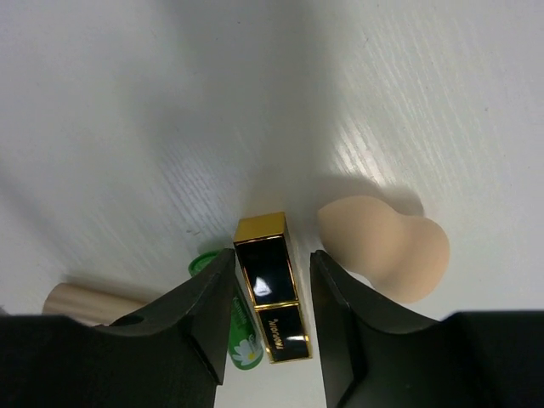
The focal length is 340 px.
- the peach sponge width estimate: 3.1 cm.
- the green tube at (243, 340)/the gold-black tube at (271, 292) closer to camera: The gold-black tube.
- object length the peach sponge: 6.0 cm.
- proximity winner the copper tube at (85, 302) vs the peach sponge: The peach sponge.
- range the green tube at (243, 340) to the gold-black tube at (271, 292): 4.2 cm.
